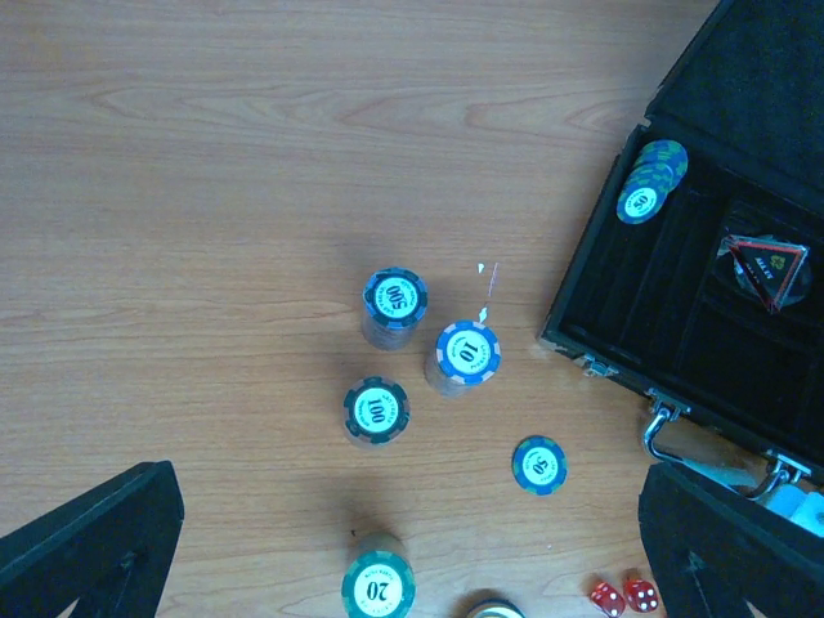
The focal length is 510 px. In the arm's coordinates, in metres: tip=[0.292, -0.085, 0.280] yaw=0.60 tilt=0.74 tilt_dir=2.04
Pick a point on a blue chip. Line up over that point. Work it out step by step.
Blue chip: pixel (538, 460)
Going straight down, the gripper lands at: (368, 472)
Error right in the picture ≈ 0.122 m
Error up in the picture ≈ 0.009 m
Picture right, in the arm's axes = (cos(yaw), sin(yaw)) = (cos(0.60), sin(0.60)) = (0.825, 0.565)
Picture up, in the arm's axes = (-sin(yaw), cos(yaw)) = (-0.565, 0.825)
Move = error right * picture right + error up * picture up = 0.122 * (0.825, 0.565) + 0.009 * (-0.565, 0.825) = (0.096, 0.076) m
New position = tip + move = (0.292, -0.085) + (0.096, 0.076) = (0.388, -0.009) m
Distance to move = sqrt(0.096^2 + 0.076^2) = 0.122 m
Lined up before moving (within 0.02 m)? 0.122 >= 0.02, so no
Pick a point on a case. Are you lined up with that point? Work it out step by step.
Case: pixel (650, 312)
Going straight down, the gripper lands at: (368, 472)
Error right in the picture ≈ 0.217 m
Error up in the picture ≈ 0.119 m
Picture right, in the arm's axes = (cos(yaw), sin(yaw)) = (cos(0.60), sin(0.60)) = (0.825, 0.565)
Picture up, in the arm's axes = (-sin(yaw), cos(yaw)) = (-0.565, 0.825)
Move = error right * picture right + error up * picture up = 0.217 * (0.825, 0.565) + 0.119 * (-0.565, 0.825) = (0.112, 0.221) m
New position = tip + move = (0.292, -0.085) + (0.112, 0.221) = (0.404, 0.136) m
Distance to move = sqrt(0.112^2 + 0.221^2) = 0.248 m
Lined up (within 0.02 m)? 0.248 >= 0.02, so no
